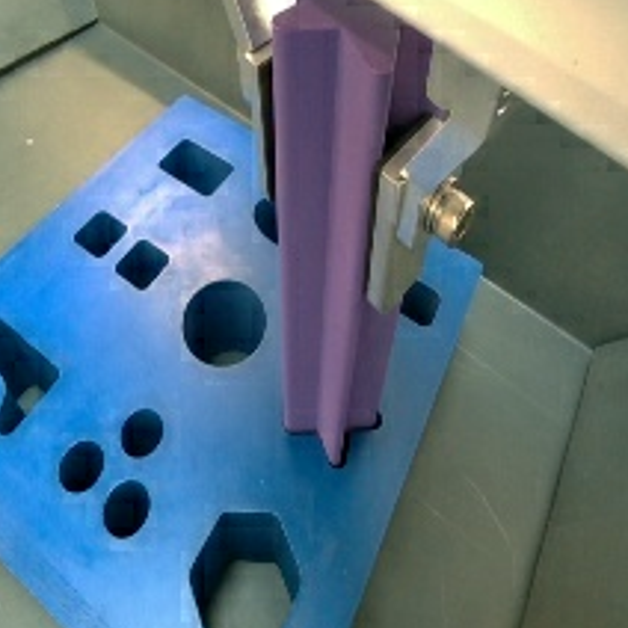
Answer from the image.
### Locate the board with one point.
<75, 528>

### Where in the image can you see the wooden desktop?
I can't find the wooden desktop in this picture.

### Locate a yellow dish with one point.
I can't tell, because I don't see any yellow dish.

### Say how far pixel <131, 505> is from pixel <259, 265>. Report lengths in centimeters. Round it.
11 centimeters

